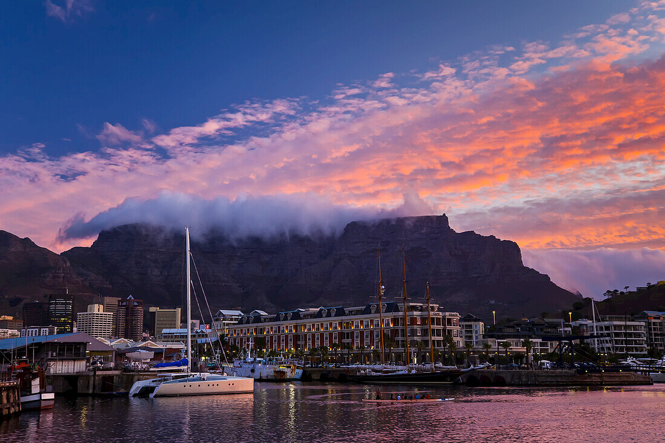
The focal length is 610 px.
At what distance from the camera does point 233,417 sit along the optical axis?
70375 millimetres

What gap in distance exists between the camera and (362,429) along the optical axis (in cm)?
5997

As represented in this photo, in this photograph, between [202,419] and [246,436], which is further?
[202,419]

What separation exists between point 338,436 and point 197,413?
26214 millimetres

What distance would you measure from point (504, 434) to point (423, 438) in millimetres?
8323

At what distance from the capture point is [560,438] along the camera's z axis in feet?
179

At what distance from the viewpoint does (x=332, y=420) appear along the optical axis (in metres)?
66.8

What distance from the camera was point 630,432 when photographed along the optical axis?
58125 mm

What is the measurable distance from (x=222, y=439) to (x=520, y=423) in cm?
3109

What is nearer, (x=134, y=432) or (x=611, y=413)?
(x=134, y=432)

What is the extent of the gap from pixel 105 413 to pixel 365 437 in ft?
125

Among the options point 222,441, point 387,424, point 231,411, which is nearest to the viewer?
point 222,441

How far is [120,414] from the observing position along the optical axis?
74.4 m

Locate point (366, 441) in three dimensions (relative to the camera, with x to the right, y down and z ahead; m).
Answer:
(2.95, 18.99, 52.41)

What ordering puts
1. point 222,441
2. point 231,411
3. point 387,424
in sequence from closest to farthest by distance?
point 222,441, point 387,424, point 231,411

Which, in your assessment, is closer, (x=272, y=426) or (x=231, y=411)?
(x=272, y=426)

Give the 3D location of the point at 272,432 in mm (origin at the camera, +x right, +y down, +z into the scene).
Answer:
(-5813, 20388, 58688)

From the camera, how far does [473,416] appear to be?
70688 millimetres

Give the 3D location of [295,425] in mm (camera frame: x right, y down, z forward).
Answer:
(-3903, 21385, 63750)

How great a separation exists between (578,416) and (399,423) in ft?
72.1

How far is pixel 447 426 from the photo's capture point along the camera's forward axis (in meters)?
61.6

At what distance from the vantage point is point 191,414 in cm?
7369

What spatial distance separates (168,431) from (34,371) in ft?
90.6
